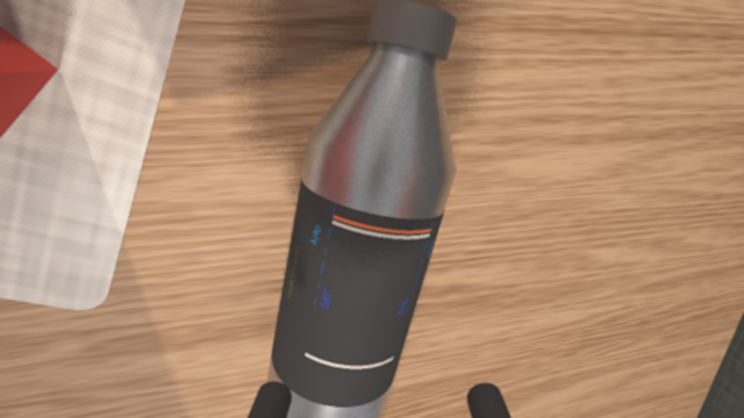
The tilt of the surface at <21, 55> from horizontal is 90°.
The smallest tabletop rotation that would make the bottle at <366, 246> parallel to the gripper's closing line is 76°.
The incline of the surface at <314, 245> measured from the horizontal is 53°.
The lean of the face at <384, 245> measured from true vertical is 86°.
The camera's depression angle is 64°.
